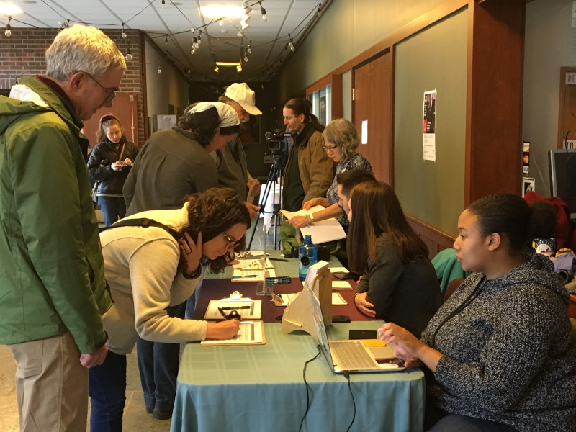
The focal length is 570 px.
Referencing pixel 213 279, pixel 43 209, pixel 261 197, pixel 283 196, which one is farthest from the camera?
pixel 261 197

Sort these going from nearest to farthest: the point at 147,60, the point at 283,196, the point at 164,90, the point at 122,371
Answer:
the point at 122,371 → the point at 283,196 → the point at 147,60 → the point at 164,90

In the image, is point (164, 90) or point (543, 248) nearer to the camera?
point (543, 248)

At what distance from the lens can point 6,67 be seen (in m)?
8.78

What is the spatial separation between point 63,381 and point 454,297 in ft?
3.88

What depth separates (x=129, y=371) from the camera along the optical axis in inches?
133

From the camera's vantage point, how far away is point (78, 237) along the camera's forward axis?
145 centimetres

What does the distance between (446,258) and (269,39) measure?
309 inches

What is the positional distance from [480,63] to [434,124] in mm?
713

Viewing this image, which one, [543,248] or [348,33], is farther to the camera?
[348,33]

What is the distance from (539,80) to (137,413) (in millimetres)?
2663

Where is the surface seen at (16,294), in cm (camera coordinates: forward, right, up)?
(144, -68, -20)

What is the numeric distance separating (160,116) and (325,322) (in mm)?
8297

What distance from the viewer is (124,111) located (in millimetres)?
8875

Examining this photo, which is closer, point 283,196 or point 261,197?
point 283,196

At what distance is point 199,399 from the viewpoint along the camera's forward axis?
1567mm

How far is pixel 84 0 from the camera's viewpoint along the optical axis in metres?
6.73

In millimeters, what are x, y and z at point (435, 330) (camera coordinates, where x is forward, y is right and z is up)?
(1809, 467, -362)

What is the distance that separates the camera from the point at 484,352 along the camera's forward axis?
5.07ft

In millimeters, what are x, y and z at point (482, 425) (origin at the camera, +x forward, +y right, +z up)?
(1565, 530, -573)

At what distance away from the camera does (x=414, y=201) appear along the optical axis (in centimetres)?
401

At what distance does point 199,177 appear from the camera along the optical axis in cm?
273

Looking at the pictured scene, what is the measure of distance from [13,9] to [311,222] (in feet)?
19.5
